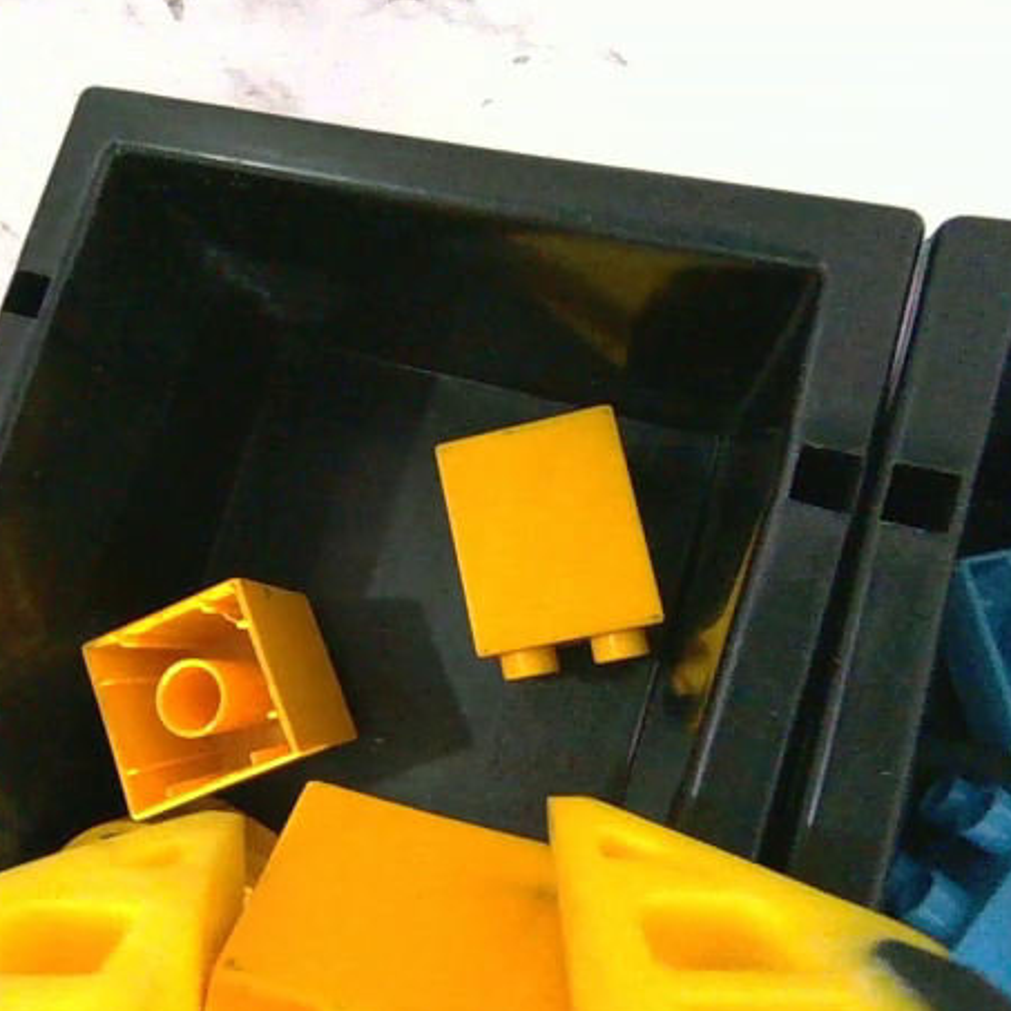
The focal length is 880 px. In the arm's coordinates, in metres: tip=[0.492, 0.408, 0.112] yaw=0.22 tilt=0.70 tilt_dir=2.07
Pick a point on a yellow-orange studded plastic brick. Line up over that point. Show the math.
Yellow-orange studded plastic brick: at (378, 965)
Spot straight below the gripper: (382, 853)
Error right in the image ~ 0.005 m
Error up in the image ~ -0.006 m
Image right, in the arm's axes = (cos(yaw), sin(yaw)) = (cos(0.22), sin(0.22)) = (0.976, 0.218)
Image up, in the arm's axes = (-sin(yaw), cos(yaw)) = (-0.218, 0.976)
Move = error right * image right + error up * image up = 0.005 * (0.976, 0.218) + (-0.006) * (-0.218, 0.976) = (0.006, -0.005) m
New position = tip + move = (0.492, 0.408) + (0.006, -0.005) = (0.498, 0.403) m
Length of the move = sqrt(0.006**2 + (-0.005)**2) = 0.008 m
Lined up to begin with (within 0.02 m)? 0.008 < 0.02, so yes
